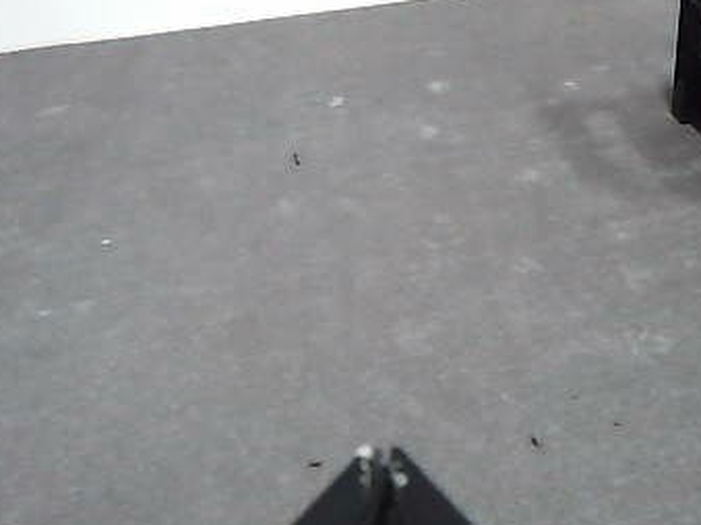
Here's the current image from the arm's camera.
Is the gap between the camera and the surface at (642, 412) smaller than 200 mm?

No

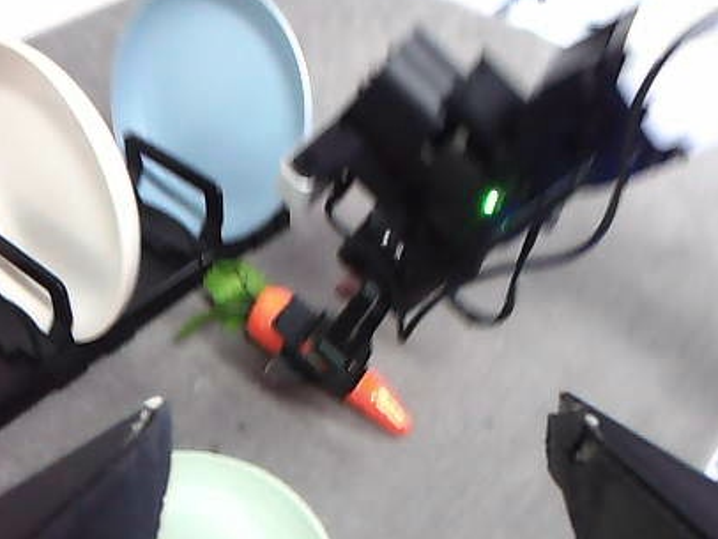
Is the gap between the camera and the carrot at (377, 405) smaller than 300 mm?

No

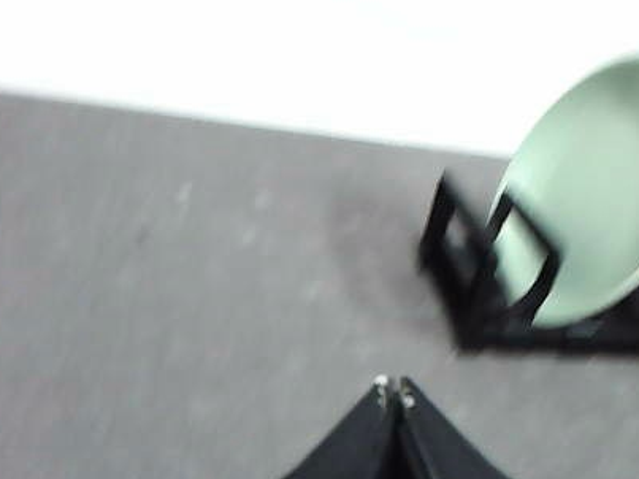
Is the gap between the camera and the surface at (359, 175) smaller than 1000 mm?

Yes

